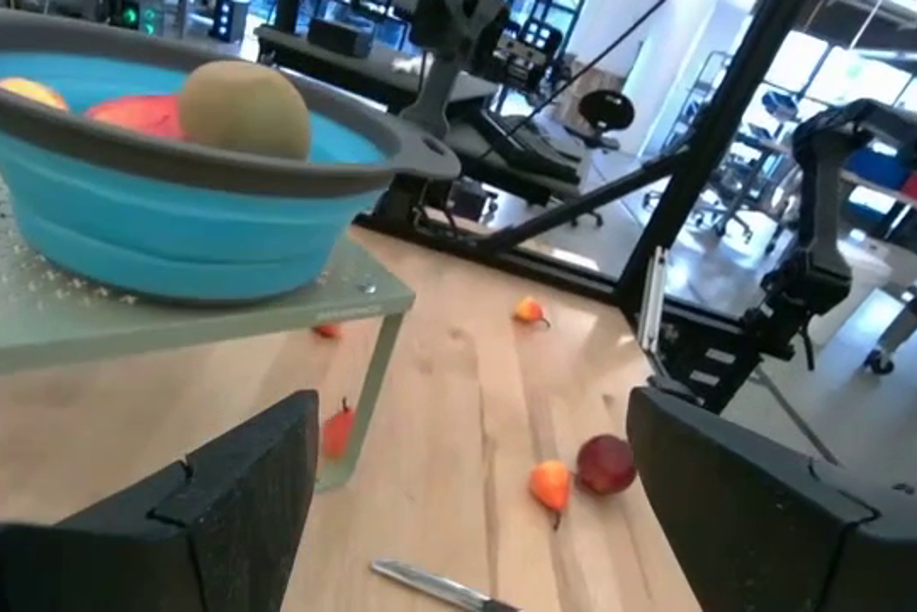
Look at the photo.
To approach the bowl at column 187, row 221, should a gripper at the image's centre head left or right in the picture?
left
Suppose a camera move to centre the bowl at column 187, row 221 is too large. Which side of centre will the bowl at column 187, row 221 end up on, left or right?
right
